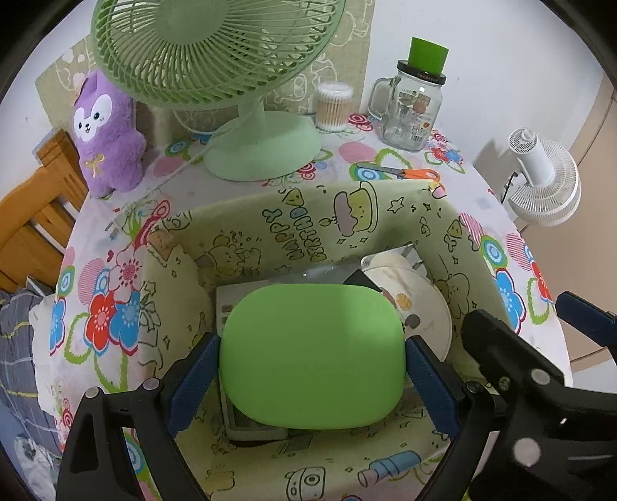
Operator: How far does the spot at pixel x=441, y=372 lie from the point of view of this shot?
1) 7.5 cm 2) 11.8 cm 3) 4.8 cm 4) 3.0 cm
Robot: 1
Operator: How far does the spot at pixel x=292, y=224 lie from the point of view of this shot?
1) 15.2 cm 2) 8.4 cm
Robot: 1
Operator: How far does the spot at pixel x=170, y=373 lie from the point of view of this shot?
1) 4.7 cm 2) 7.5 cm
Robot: 2
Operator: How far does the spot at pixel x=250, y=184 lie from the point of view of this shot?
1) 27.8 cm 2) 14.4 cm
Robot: 1
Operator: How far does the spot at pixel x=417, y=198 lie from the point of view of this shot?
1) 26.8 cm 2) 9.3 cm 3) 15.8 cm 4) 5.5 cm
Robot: 3
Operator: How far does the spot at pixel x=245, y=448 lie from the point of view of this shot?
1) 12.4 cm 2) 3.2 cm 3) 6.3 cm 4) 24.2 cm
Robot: 1
